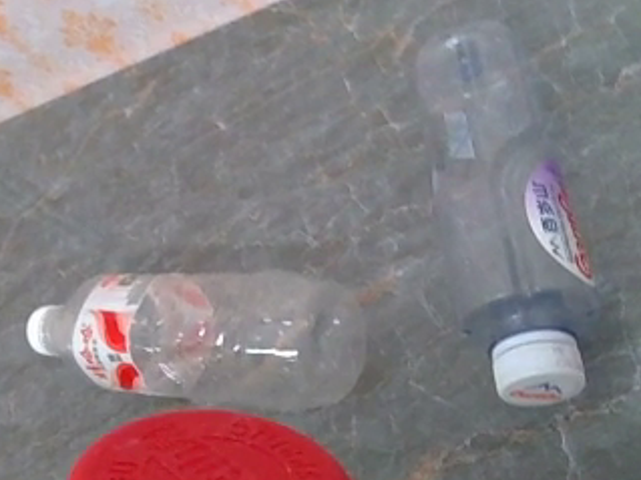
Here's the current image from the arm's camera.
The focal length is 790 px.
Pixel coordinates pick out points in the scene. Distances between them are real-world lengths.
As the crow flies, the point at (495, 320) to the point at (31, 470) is 0.329 meters.
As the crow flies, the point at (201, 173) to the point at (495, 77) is 0.228 meters.
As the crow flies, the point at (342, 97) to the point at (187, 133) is 0.131 meters.
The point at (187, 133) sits 0.565 meters from the camera.
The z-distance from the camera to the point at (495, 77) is 0.374 meters.
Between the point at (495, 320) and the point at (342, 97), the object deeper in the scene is the point at (342, 97).
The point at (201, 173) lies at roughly 0.533 meters from the camera.
